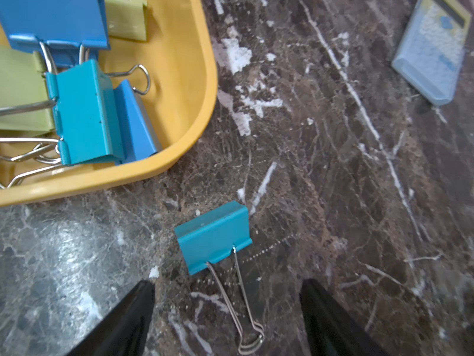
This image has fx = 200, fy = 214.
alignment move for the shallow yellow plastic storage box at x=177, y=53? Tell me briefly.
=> Approximately 3.9 centimeters to the left and 9.9 centimeters up.
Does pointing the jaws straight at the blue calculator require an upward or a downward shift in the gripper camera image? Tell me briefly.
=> Up, in the camera frame.
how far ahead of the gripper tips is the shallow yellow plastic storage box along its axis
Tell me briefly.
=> Estimated 11.6 centimeters.
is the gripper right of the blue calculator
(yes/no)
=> no
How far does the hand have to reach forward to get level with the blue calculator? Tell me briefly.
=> About 20.6 centimeters, forward only.
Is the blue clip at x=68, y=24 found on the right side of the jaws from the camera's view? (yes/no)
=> no
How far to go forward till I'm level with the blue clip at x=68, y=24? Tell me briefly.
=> About 8.2 centimeters.
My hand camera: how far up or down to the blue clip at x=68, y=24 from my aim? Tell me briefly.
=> A correction of 11.2 centimeters up.
